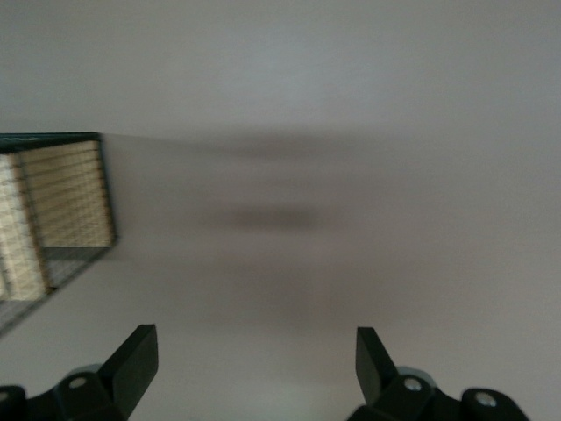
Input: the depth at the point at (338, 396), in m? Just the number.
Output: 0.576
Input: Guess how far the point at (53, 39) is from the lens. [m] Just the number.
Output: 0.421
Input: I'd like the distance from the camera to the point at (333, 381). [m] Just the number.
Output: 0.567
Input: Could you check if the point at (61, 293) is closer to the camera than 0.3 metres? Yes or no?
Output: No.
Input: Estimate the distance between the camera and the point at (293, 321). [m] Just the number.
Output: 0.534
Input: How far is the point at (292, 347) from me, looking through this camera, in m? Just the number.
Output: 0.549
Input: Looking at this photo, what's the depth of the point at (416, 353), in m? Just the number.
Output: 0.549
